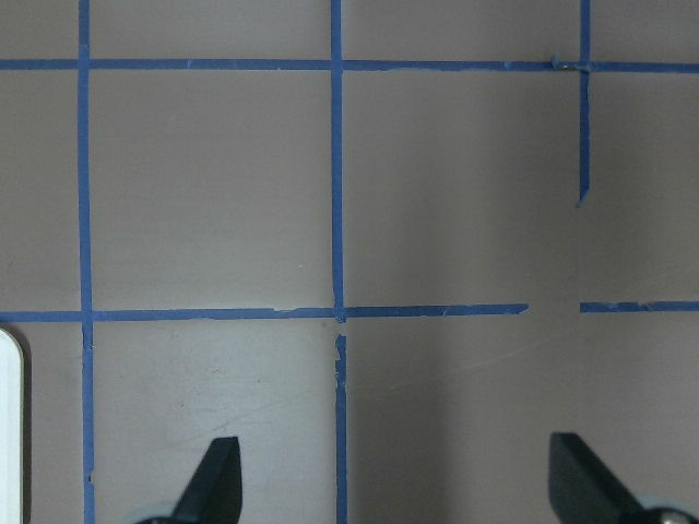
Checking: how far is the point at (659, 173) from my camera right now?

I'd estimate 50.4 centimetres.

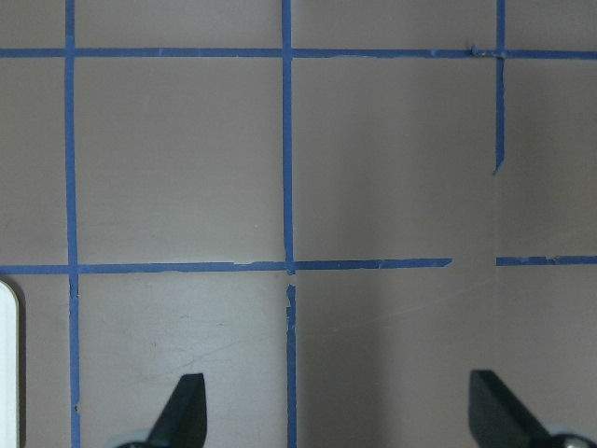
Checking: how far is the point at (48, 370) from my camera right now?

I'd estimate 47.9 centimetres.

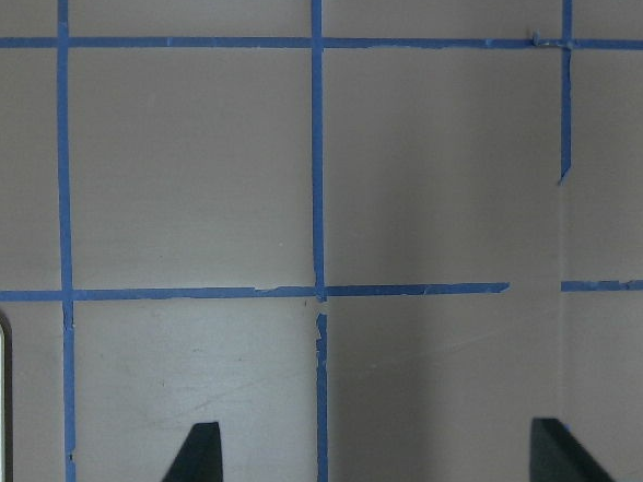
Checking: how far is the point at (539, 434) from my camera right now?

I'd estimate 13.6 centimetres.

